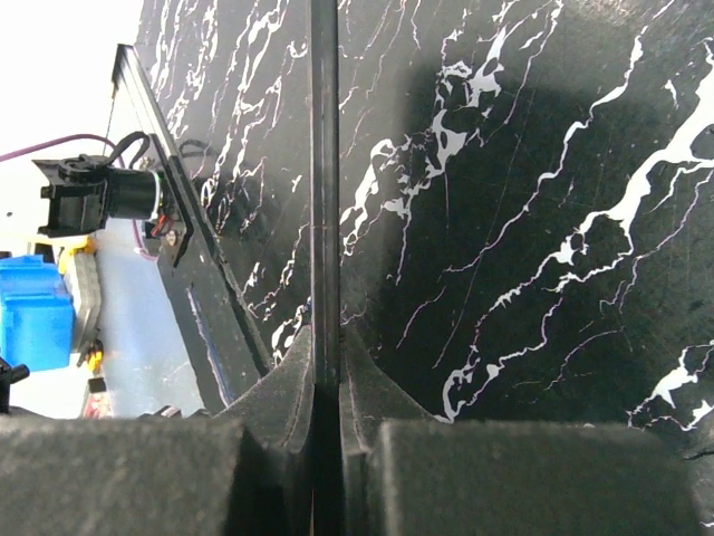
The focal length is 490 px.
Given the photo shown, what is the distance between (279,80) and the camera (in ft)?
1.319

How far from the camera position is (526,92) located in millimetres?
234

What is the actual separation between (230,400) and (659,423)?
0.380 m

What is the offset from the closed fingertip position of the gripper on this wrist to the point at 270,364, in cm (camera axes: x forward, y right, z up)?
(27.6, -6.2, -6.6)

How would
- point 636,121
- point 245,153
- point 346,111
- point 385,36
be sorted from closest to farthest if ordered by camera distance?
point 636,121
point 385,36
point 346,111
point 245,153

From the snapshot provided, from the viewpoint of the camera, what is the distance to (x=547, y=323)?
227mm

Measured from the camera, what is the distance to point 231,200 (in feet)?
1.545

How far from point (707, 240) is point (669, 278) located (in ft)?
0.060

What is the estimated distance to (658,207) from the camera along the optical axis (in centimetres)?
19.2

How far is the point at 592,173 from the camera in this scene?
0.211 metres

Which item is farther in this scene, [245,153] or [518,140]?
[245,153]

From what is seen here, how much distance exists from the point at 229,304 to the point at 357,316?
0.660ft

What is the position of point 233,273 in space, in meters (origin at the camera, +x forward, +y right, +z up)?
(0.466, -0.120, -0.005)

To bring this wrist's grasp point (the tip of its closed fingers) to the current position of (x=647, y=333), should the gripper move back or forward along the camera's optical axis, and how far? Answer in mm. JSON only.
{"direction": "forward", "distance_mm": 47}

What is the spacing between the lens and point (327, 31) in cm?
9.5

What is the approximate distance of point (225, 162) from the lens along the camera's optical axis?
47.9 centimetres

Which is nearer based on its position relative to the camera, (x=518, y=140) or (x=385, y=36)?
(x=518, y=140)

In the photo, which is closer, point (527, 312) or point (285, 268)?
point (527, 312)

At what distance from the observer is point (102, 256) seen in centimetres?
87.4

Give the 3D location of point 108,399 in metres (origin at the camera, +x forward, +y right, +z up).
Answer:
(0.844, -0.448, -0.236)

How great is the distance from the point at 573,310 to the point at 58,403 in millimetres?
1089

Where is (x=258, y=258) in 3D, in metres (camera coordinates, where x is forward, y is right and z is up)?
(0.430, -0.089, 0.008)

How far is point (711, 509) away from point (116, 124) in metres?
0.879

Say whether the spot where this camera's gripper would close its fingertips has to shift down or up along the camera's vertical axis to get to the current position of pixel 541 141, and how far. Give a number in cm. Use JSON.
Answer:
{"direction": "up", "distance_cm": 7.8}

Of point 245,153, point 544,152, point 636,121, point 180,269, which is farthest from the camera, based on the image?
point 180,269

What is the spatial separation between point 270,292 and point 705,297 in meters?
0.309

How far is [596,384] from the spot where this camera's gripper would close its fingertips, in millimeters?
135
